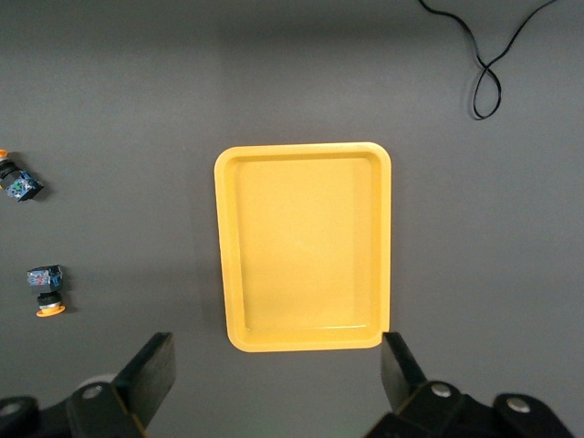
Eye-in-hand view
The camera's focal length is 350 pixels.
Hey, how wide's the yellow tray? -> 10 inches
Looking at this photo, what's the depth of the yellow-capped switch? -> 22 inches
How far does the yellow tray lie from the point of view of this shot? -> 23 inches
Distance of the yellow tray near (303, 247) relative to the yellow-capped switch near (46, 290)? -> 17 inches
